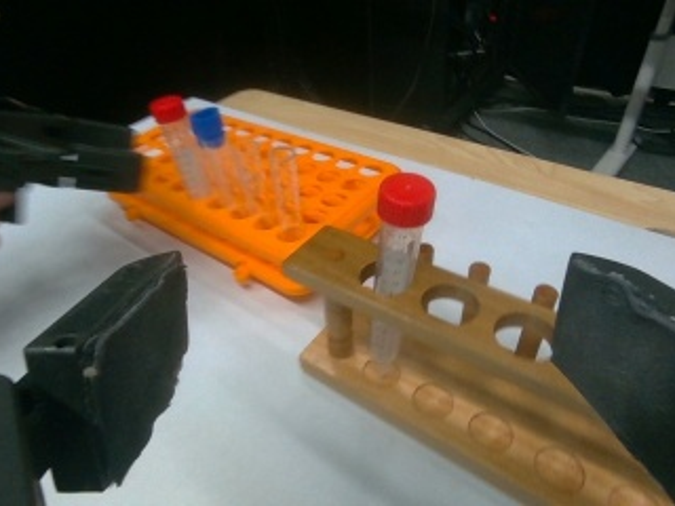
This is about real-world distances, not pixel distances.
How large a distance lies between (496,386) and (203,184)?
22.5 centimetres

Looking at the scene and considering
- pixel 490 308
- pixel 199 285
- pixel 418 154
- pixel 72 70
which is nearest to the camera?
pixel 490 308

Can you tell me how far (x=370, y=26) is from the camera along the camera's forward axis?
144.9cm

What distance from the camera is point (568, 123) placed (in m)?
1.797

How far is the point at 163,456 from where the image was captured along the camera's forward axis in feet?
0.760

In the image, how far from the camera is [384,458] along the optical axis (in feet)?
0.736

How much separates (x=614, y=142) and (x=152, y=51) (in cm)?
146.4

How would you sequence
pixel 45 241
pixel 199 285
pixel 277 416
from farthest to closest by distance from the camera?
pixel 45 241 → pixel 199 285 → pixel 277 416

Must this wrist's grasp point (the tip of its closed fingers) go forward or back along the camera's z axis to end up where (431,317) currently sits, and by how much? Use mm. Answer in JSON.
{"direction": "forward", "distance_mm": 67}

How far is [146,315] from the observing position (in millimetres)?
74

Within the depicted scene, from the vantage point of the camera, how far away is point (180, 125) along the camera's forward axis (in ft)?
0.944

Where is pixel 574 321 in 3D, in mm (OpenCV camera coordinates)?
(45, 13, 89)

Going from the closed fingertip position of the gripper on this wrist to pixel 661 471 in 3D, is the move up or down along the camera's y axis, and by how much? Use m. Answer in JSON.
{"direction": "down", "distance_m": 0.027}

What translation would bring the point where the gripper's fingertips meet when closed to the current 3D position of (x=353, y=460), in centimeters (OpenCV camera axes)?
(0.2, 9.6, 11.2)

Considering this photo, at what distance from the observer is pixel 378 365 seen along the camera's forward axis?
0.766 feet

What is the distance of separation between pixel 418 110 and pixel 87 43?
103.4cm

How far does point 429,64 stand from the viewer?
1497mm

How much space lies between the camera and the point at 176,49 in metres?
1.298

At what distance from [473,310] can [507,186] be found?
279 mm

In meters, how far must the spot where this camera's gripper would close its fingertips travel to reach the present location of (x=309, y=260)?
0.099

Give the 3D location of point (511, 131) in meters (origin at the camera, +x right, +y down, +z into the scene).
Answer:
(0.672, -0.469, 1.788)

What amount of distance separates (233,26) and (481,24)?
1005mm

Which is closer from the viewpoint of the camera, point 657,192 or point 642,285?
point 642,285

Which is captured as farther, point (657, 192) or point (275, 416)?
point (657, 192)

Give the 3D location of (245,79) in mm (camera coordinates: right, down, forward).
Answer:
(-317, -600, 1569)

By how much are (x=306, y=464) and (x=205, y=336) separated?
109mm

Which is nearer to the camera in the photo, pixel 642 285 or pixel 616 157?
pixel 642 285
